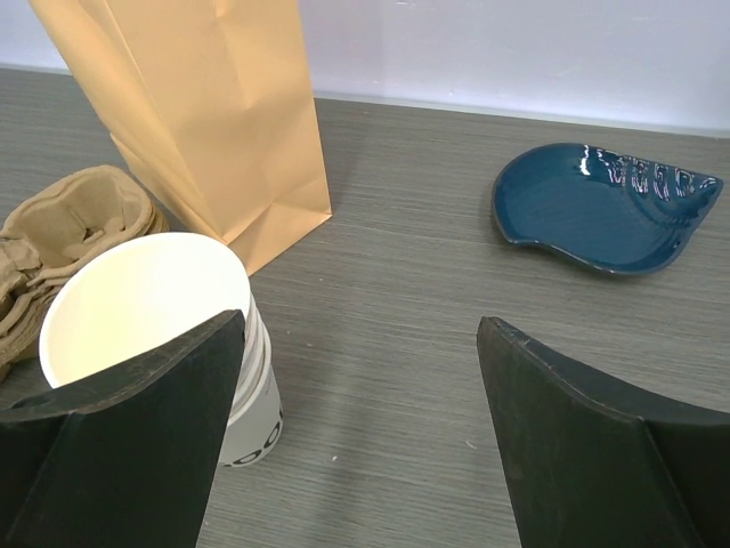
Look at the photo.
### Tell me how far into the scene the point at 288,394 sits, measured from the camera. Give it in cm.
33.8 cm

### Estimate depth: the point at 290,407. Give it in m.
0.332 m

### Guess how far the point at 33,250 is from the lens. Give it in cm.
33.9 cm

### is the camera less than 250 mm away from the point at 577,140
no

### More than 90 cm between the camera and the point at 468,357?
no

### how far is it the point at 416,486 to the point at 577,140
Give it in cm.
40.4 cm

